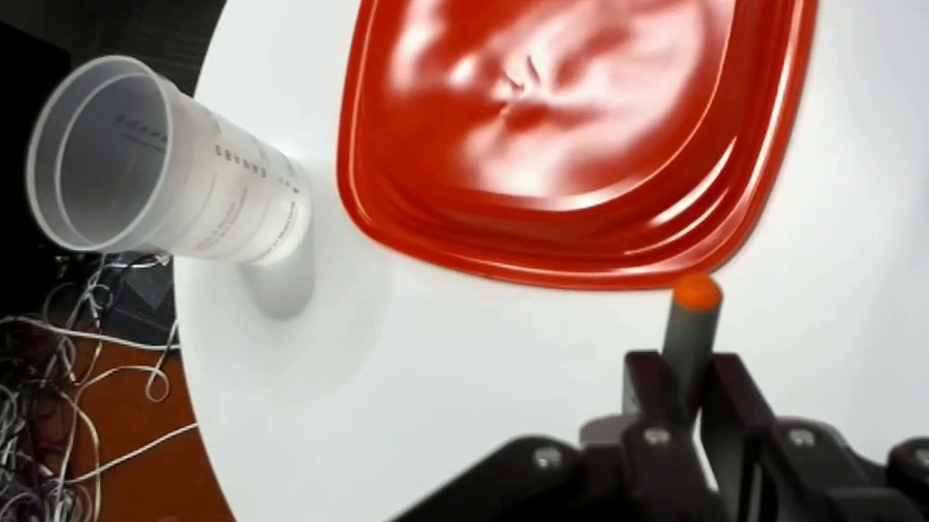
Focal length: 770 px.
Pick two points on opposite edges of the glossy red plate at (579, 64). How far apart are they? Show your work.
True span ~ 24.0 cm
Opposite edges: (343, 112), (794, 112)
Apparent span = 794 - 343 = 451 px
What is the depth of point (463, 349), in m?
0.399
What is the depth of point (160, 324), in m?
1.477
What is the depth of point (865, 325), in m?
0.326
